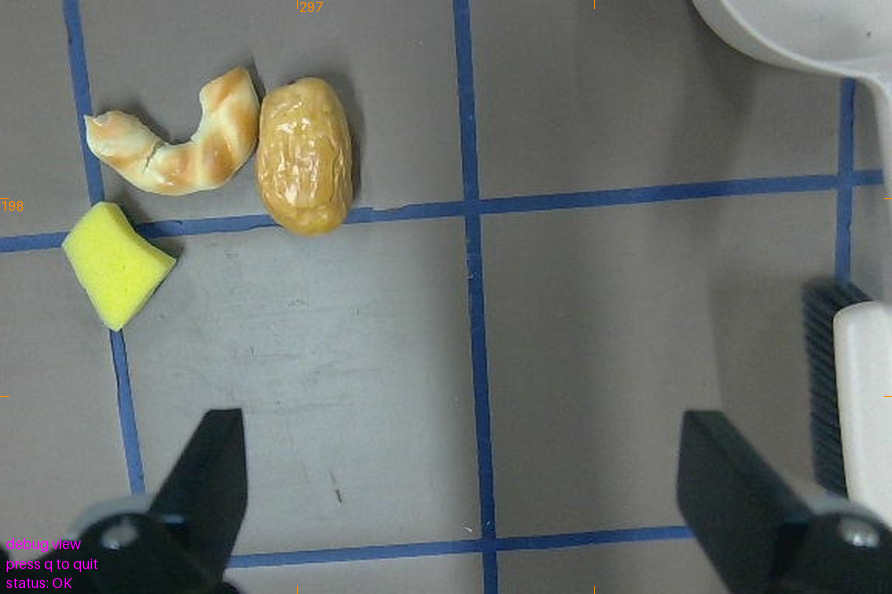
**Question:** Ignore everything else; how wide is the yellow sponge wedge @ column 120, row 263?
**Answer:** 6.1 cm.

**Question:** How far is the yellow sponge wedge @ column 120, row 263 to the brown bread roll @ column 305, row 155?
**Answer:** 13.6 cm.

